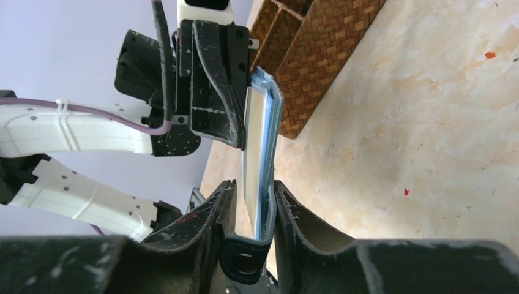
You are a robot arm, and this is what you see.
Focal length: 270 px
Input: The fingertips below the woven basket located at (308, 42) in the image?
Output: Yes.
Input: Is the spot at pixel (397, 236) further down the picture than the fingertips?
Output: Yes.
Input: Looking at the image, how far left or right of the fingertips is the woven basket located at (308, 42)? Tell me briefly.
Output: 62 mm to the right, roughly.
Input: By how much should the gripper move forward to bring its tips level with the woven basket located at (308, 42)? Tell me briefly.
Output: About 213 mm along the axis.
